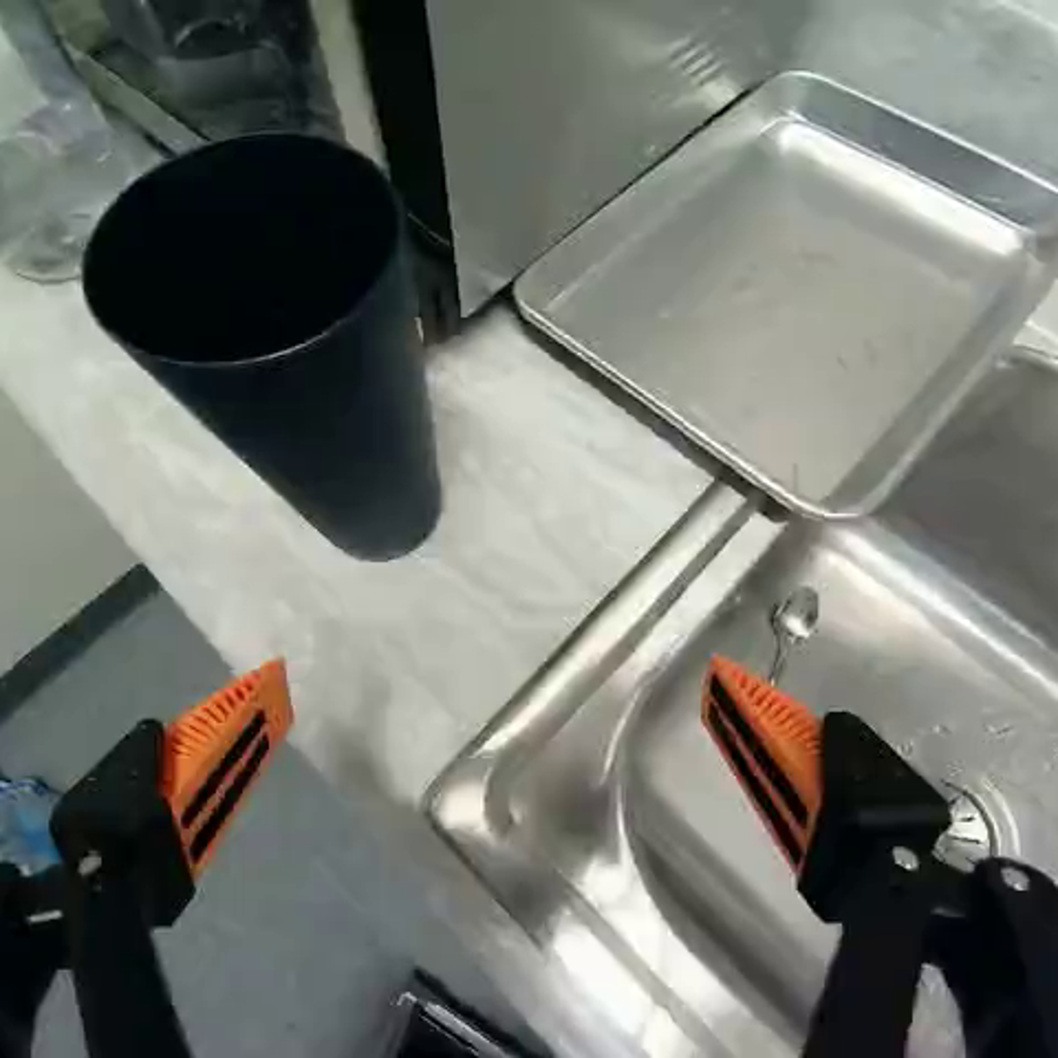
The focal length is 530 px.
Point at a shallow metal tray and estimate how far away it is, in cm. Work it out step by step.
Pixel: (792, 276)
Endpoints: (665, 163), (975, 385)
Size in pixels = sqrt((975 - 665)**2 + (385 - 163)**2) = 381 px
Physical size ~ 24.1 cm
Distance = focal length * physical size / size in pixels = 530 * 24.1 / 381 = 33.5 cm
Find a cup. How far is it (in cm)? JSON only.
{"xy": [344, 430], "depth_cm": 16.8}
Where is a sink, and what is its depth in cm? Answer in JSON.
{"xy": [587, 646], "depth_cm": 26.7}
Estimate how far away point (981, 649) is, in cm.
44.5
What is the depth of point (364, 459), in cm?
18.8
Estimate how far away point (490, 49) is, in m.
0.200
